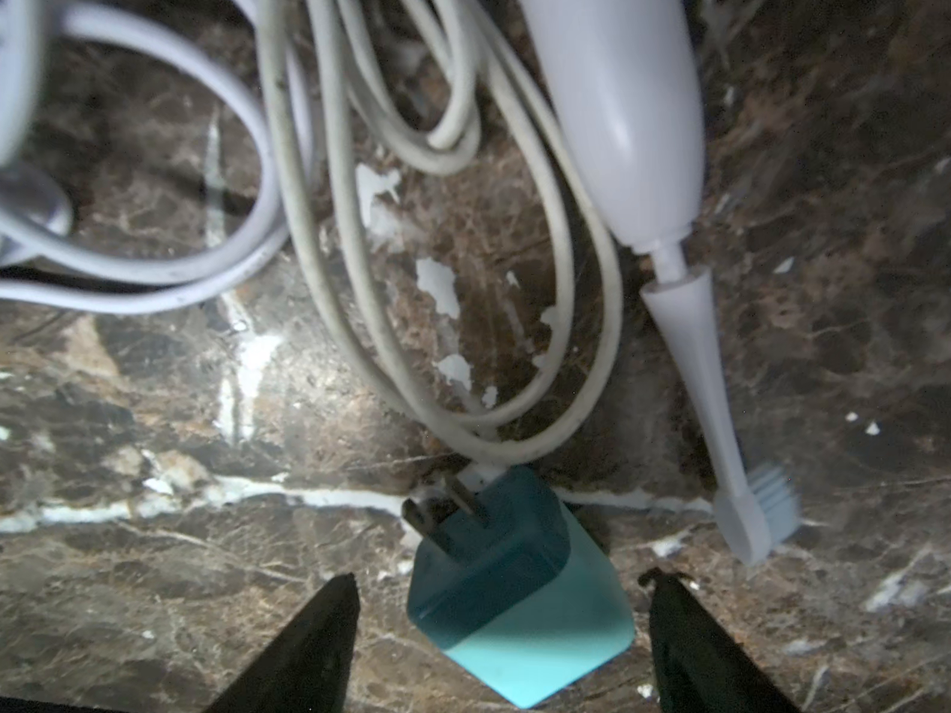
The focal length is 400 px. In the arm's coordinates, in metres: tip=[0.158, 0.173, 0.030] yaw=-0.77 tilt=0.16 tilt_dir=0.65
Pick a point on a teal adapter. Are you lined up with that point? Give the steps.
Teal adapter: pixel (515, 594)
Spot straight below the gripper: (501, 595)
Offset right in the image ≈ 0.004 m
Offset up in the image ≈ 0.003 m
Image right, in the arm's axes = (cos(yaw), sin(yaw)) = (cos(-0.77), sin(-0.77)) = (0.718, -0.696)
Image up, in the arm's axes = (-sin(yaw), cos(yaw)) = (0.696, 0.718)
Move = offset right · image right + offset up · image up = 0.004 · (0.718, -0.696) + 0.003 · (0.696, 0.718) = (0.005, -0.001) m
Target = tip + move = (0.158, 0.173) + (0.005, -0.001) = (0.163, 0.172) m
Distance to move = √(0.005² + (-0.001)²) = 0.005 m
Lined up (within 0.02 m)? 0.005 < 0.02, so yes
